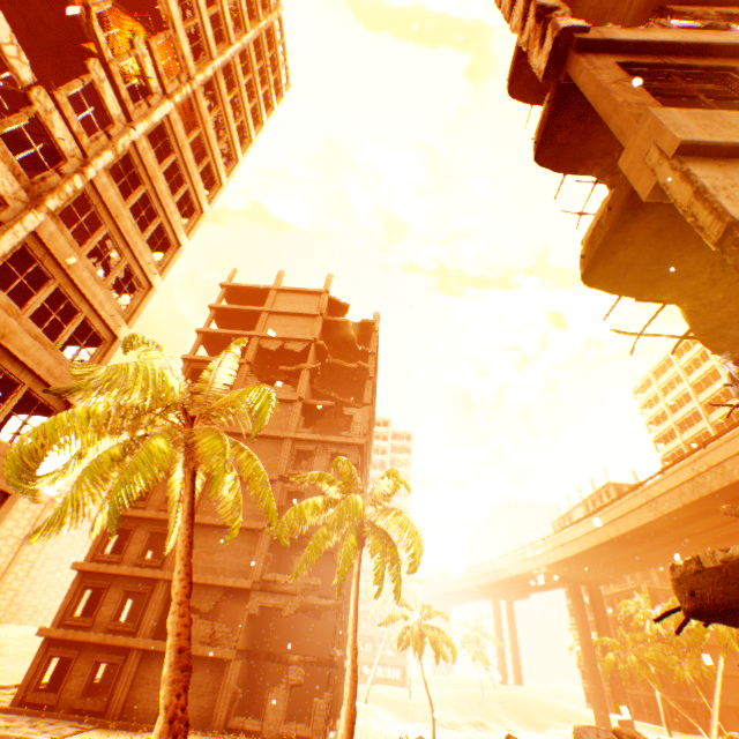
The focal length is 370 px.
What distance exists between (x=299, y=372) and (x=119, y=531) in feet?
52.4

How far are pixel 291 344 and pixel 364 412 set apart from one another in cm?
882

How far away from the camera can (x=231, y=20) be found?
69.6 feet

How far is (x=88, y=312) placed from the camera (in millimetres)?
12758

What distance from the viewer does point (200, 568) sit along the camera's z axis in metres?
21.4

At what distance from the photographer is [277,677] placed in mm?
26094

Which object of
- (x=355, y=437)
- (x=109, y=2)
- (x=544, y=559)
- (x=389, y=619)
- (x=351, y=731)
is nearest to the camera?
(x=351, y=731)

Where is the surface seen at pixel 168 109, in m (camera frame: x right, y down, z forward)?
(-8.62, -11.14, 15.81)

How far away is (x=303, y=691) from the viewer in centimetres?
2566

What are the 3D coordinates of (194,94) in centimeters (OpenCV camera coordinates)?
(-849, -1337, 1794)

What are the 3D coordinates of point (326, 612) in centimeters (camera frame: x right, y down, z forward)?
(-333, 1872, 2845)

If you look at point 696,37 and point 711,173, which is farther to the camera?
point 696,37

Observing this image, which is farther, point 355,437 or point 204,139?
point 355,437

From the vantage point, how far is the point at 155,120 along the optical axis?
1508 cm

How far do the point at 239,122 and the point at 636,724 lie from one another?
7975cm

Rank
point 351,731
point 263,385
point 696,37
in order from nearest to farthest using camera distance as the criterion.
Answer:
1. point 696,37
2. point 263,385
3. point 351,731

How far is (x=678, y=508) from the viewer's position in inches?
1260

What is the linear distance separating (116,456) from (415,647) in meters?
26.6

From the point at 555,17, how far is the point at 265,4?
102 ft

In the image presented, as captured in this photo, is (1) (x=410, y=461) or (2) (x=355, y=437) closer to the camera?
(2) (x=355, y=437)

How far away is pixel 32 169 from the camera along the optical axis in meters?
12.1

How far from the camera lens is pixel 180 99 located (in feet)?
54.6

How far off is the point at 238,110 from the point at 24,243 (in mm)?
18850
